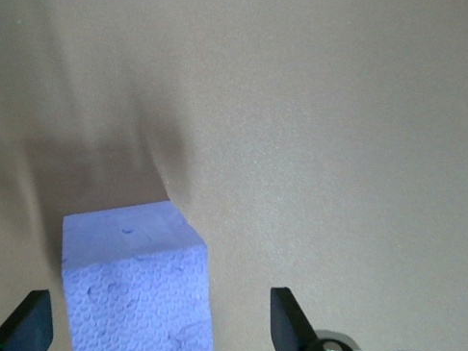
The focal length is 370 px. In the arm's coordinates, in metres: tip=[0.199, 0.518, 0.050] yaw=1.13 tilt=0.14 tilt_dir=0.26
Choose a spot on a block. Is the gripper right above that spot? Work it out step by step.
Block: at (136, 280)
Where the gripper would land: (161, 292)
Gap right in the image ≈ -0.011 m
Gap up in the image ≈ 0.011 m
Image right, in the arm's axes = (cos(yaw), sin(yaw)) = (cos(1.13), sin(1.13)) = (0.427, 0.904)
Image up, in the arm's axes = (-sin(yaw), cos(yaw)) = (-0.904, 0.427)
Move = gap right × image right + gap up × image up = -0.011 × (0.427, 0.904) + 0.011 × (-0.904, 0.427) = (-0.015, -0.005) m
New position = tip + move = (0.199, 0.518) + (-0.015, -0.005) = (0.184, 0.513) m
Distance to move = √((-0.015)² + (-0.005)²) = 0.016 m
Lined up (within 0.02 m)? 0.016 < 0.02, so yes
